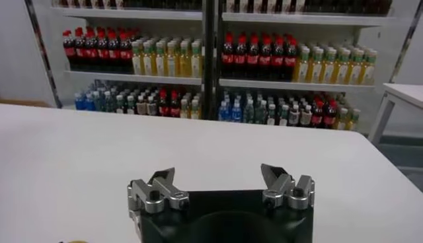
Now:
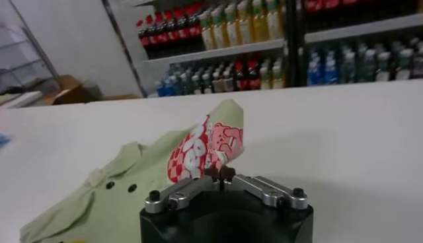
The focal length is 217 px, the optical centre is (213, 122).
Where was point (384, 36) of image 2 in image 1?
[274, 92]
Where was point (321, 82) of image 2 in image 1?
[229, 119]
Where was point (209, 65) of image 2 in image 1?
[135, 88]
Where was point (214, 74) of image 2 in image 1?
[139, 98]
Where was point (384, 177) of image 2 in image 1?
[226, 182]
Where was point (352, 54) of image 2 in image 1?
[252, 101]
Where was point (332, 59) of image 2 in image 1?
[238, 102]
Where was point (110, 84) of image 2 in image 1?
[13, 86]
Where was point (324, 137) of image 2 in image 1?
[201, 155]
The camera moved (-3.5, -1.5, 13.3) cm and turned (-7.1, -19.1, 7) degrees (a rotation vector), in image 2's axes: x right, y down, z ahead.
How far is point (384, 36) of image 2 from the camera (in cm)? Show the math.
Match in image 1: (274, 92)
Lens distortion: small
With the camera's turn undone = (274, 92) rotated by (7.1, 19.1, -7) degrees = (360, 42)
Parallax in x = 360 - 384 = -24 px
Pixels from centre = 360 - 213 = 147 px
Depth = (focal length * move right - pixels from centre * move ahead) / parallax = (217 * (-3.5) - 147 * 13.3) / (-24) = (-759.5 - 1955.1) / (-24) = -2714.6 / (-24) = 113.1 cm
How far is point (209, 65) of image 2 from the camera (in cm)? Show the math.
Match in image 1: (135, 88)
Lens distortion: small
With the camera's turn undone = (135, 88) rotated by (7.1, 19.1, -7) degrees = (204, 68)
Parallax in x = 204 - 209 = -5 px, too small to triangulate
Depth: about 150.0 cm
